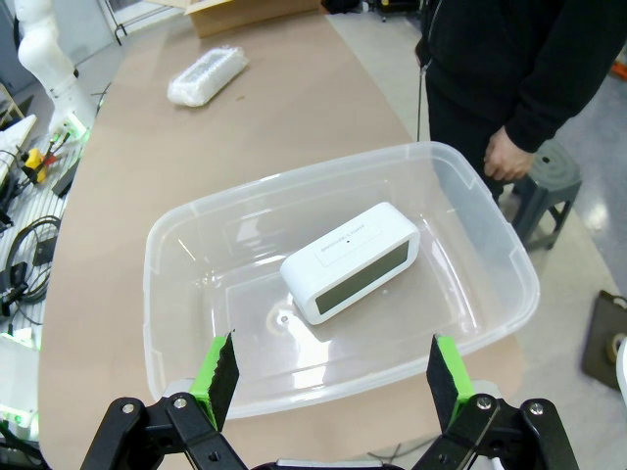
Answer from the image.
Prompt: Is the loose wrapped clock at (x=206, y=75) or is the bare clock at (x=353, y=262) the farther one from the camera? Use a full sentence.
Response: Of the pair the loose wrapped clock at (x=206, y=75) and the bare clock at (x=353, y=262), the one farther out is the loose wrapped clock.

Prompt: Is point (x=204, y=250) or is point (x=71, y=37) the farther one from the camera? Use a full sentence.
Response: Of the pair point (x=204, y=250) and point (x=71, y=37), the one farther out is point (x=71, y=37).

Prompt: Is point (x=132, y=33) or is point (x=560, y=321) the farther one from the camera? Use a full sentence.
Response: Of the pair point (x=132, y=33) and point (x=560, y=321), the one farther out is point (x=132, y=33).

Prompt: Is point (x=303, y=331) or is point (x=614, y=225) the farther one from the camera? Use a full sentence.
Response: Of the pair point (x=303, y=331) and point (x=614, y=225), the one farther out is point (x=614, y=225).

Prompt: Distance, the loose wrapped clock at (x=206, y=75) to the bare clock at (x=353, y=262)? Use a full sentence.
Response: The distance of the loose wrapped clock at (x=206, y=75) from the bare clock at (x=353, y=262) is about 0.484m.

Prompt: What distance is there between point (x=204, y=250) and point (x=326, y=149)? Use a full sentence.
Response: A straight line from point (x=204, y=250) to point (x=326, y=149) would be 0.235m long.

Prompt: Checking: how far is point (x=560, y=321) from point (x=303, y=331)? Tell me briefly.
Response: Straight-line distance, point (x=560, y=321) to point (x=303, y=331): 1.264m.

Prompt: Taking depth into account, what's the distance between point (x=71, y=37) and point (x=614, y=225)? Use a full sentence.
Response: Point (x=614, y=225) lies at a distance from point (x=71, y=37) of about 4.940m.

